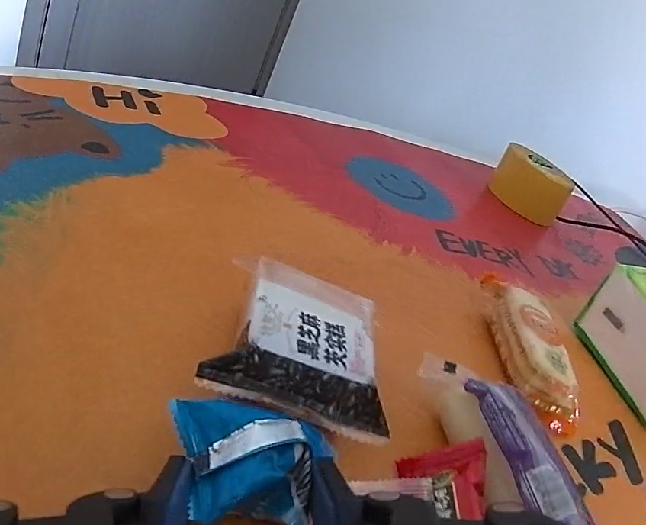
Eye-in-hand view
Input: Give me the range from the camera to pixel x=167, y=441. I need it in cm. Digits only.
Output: 17.7
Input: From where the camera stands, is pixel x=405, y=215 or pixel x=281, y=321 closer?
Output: pixel x=281, y=321
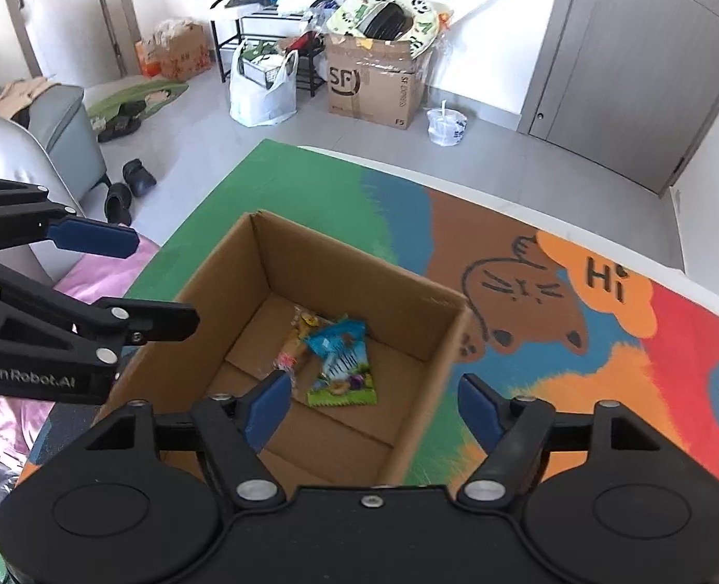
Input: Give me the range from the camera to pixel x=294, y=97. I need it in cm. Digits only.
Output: 161.2
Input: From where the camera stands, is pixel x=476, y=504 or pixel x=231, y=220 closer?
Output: pixel x=476, y=504
